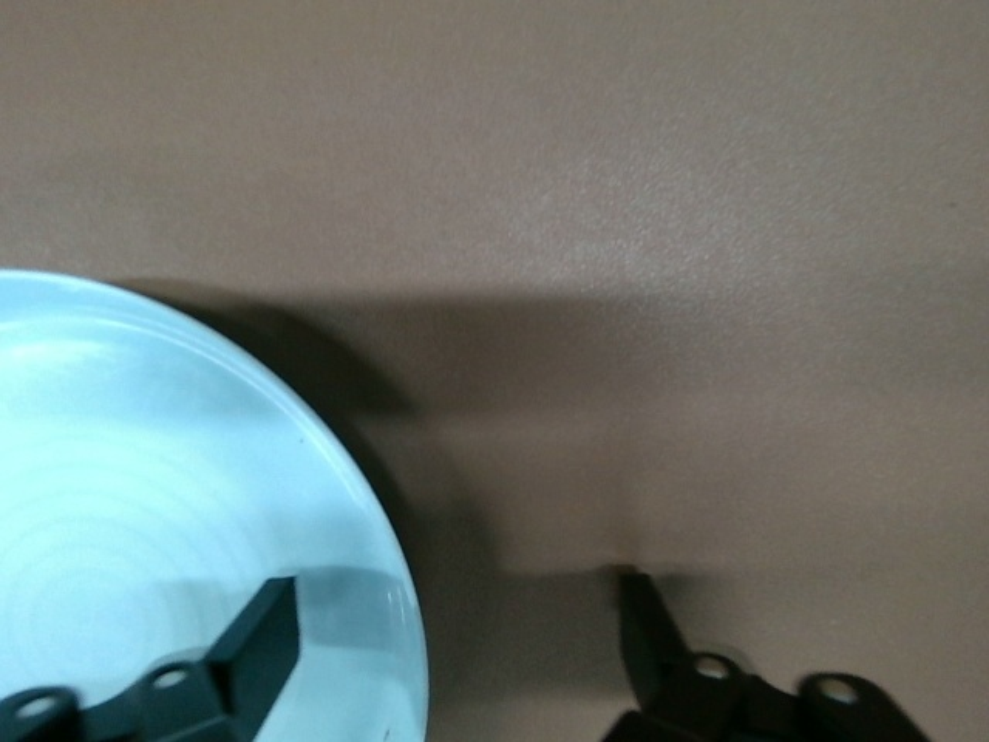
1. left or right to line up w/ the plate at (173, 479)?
Left
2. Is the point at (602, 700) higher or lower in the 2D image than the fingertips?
Lower
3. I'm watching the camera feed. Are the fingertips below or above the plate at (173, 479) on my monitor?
Below
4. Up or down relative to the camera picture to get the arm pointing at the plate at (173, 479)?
Up
